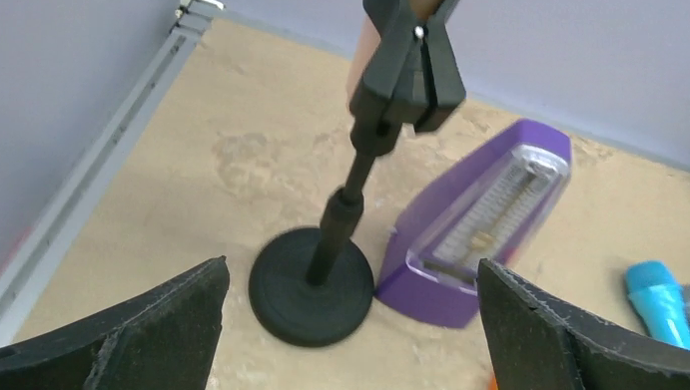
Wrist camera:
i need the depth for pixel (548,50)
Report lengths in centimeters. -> 53.8
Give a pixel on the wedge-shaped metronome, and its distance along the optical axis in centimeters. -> (443,279), 34.6 cm
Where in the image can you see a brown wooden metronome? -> No brown wooden metronome in this image.
